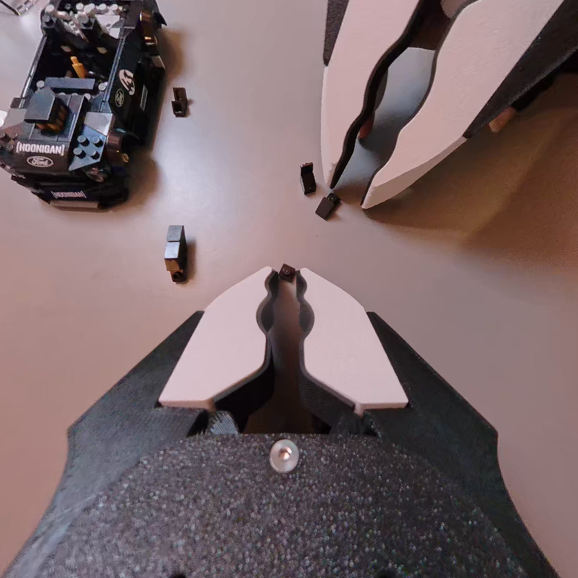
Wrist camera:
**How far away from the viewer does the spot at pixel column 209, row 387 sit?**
Approx. 2.6 inches

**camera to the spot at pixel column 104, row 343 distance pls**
Approx. 5.6 inches

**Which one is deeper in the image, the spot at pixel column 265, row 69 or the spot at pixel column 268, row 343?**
The spot at pixel column 265, row 69

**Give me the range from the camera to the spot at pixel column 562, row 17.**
Approx. 3.0 inches

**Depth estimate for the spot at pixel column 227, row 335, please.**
Approx. 3.3 inches

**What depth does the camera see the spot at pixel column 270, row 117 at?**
Approx. 6.7 inches

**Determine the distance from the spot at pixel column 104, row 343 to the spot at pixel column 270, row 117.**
Approx. 7.2 inches

